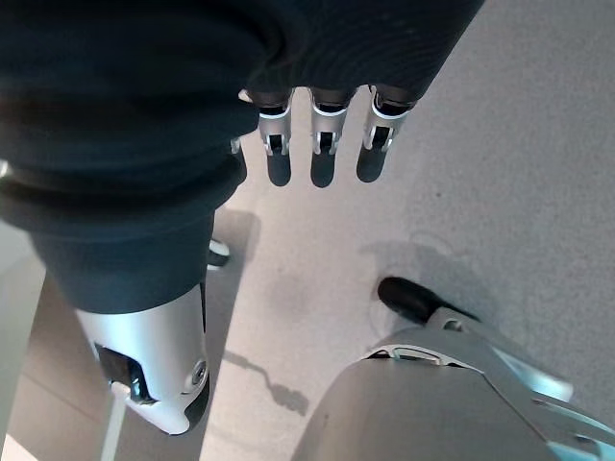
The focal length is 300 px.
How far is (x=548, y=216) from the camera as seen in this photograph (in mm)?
560

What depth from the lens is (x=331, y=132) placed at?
175mm

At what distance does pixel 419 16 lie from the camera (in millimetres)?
71

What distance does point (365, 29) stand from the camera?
73 millimetres

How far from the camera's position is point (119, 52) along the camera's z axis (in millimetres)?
50

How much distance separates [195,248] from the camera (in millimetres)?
87

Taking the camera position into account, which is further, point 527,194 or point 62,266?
point 527,194

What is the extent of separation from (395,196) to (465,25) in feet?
2.014

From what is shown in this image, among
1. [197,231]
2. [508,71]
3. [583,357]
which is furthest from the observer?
[508,71]

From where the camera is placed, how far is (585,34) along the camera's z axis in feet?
1.865

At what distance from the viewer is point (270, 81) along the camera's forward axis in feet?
0.297

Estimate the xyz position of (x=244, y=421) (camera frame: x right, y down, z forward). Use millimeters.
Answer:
(-114, 420, 726)

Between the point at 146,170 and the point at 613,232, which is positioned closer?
the point at 146,170

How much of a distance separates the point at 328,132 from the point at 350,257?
52.9cm

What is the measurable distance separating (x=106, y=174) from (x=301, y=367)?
699 millimetres

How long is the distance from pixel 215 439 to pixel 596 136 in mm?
1024

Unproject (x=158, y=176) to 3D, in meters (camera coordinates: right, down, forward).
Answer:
(-0.029, -0.015, 0.065)

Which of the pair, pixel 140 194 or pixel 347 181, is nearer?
pixel 140 194

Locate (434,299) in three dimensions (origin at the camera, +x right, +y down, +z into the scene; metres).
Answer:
(0.283, 0.108, 0.604)

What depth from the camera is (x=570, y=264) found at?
538 millimetres

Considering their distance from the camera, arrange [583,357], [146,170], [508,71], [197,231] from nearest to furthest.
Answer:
[146,170]
[197,231]
[583,357]
[508,71]

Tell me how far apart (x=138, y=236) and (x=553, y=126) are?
76.6 centimetres
